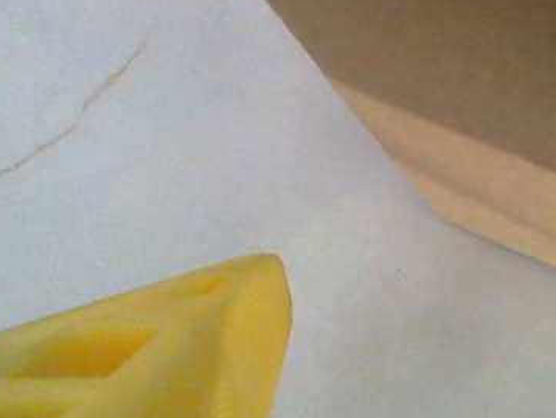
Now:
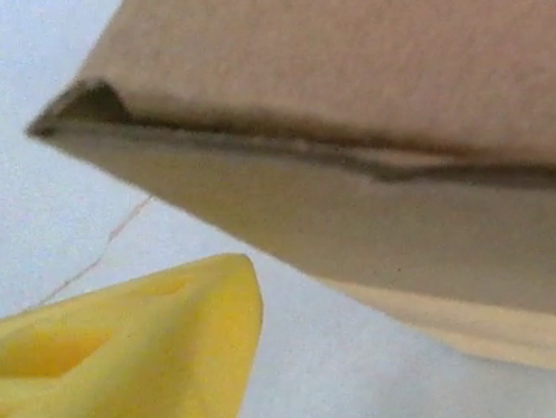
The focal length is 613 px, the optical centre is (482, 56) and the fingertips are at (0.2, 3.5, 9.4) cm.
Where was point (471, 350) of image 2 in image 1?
[449, 212]
